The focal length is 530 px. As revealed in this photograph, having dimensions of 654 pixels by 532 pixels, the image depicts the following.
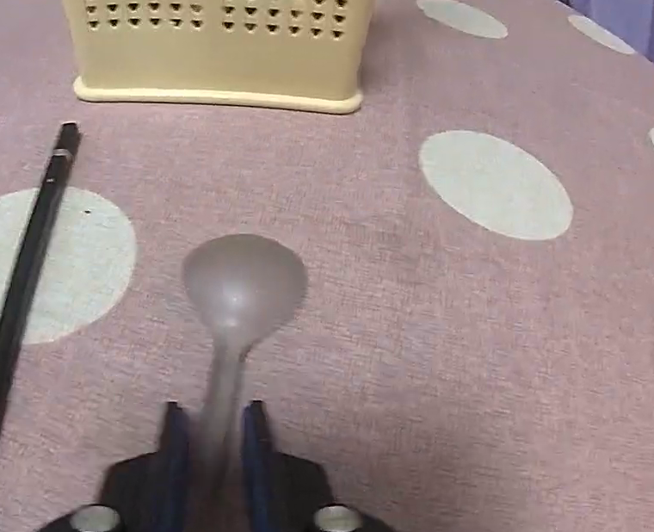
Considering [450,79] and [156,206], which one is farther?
[450,79]

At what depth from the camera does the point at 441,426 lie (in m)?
0.137

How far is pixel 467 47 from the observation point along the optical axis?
0.313 metres

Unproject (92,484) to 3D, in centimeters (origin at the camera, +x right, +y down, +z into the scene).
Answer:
(-5.4, 5.3, 11.0)

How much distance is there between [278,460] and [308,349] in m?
0.051

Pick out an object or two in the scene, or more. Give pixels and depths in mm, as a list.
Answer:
- spoon [243, 281]: 156 mm
- table [514, 332]: 163 mm

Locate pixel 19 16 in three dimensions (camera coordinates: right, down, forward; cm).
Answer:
(-19.4, -17.0, 27.9)

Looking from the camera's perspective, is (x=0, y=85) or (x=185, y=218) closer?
(x=185, y=218)

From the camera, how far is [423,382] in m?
0.146

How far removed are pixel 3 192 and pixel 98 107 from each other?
0.212 feet

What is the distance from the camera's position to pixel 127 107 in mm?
214

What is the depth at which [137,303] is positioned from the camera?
14.7 cm

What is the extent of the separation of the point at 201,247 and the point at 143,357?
0.044m

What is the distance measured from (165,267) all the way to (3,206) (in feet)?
0.231

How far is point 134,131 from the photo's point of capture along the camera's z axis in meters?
0.203

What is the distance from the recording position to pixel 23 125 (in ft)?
0.651

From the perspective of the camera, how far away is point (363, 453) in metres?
0.129

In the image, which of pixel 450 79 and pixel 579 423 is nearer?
pixel 579 423
